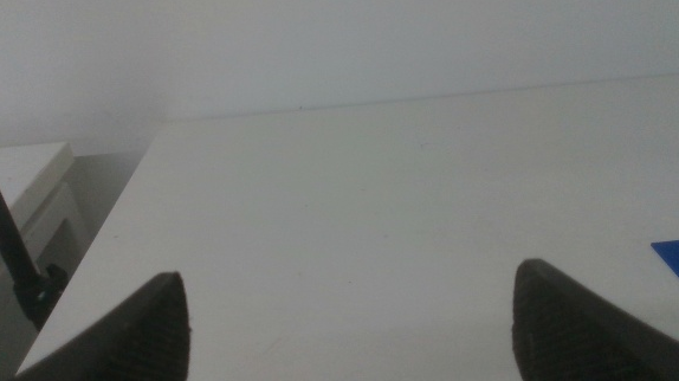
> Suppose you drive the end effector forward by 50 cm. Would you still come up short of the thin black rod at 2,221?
No
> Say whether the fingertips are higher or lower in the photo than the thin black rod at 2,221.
Lower
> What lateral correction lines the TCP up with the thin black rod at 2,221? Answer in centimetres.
Left 26.5 cm
